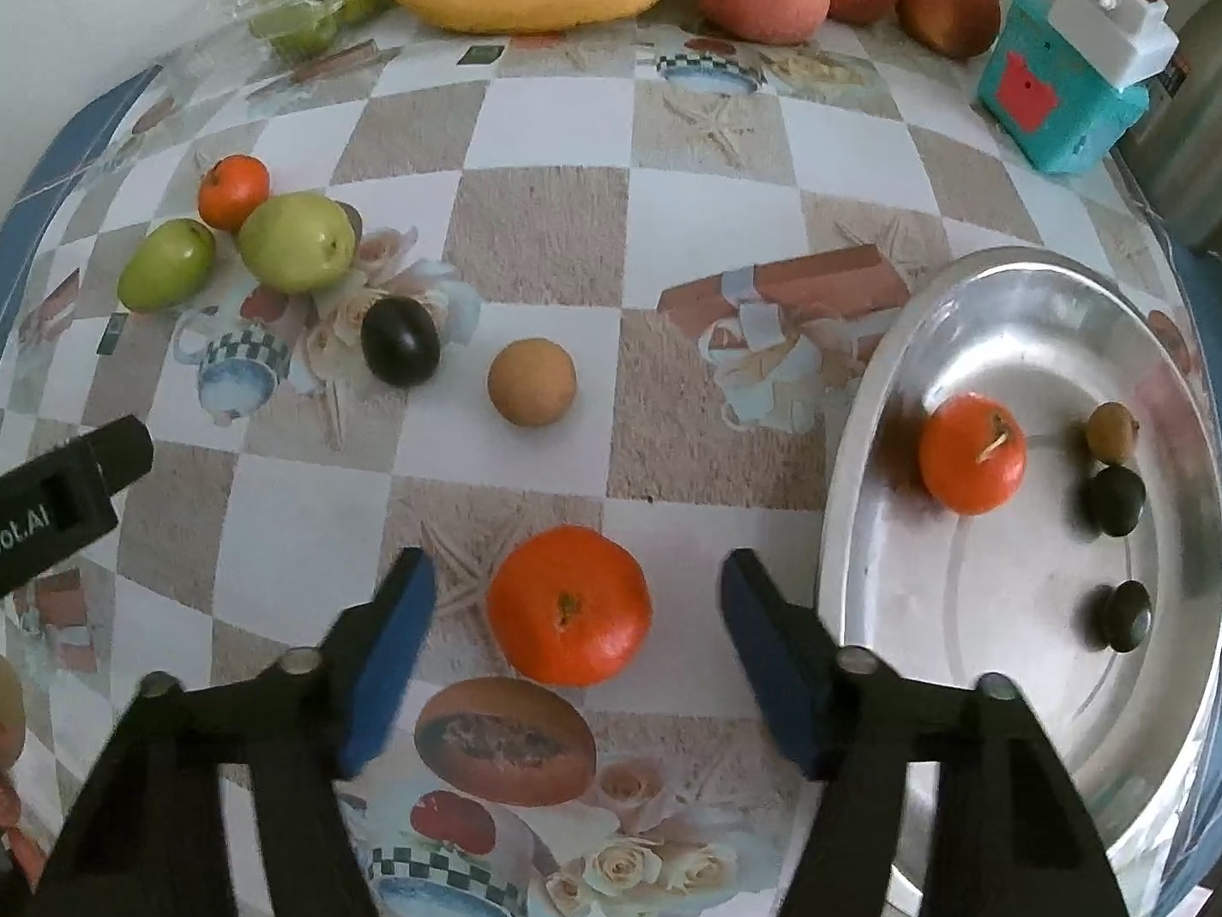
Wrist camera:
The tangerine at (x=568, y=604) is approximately 4 cm in width.
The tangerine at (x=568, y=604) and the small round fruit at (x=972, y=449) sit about 12 cm from each other.
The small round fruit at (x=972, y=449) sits 12 cm from the camera.
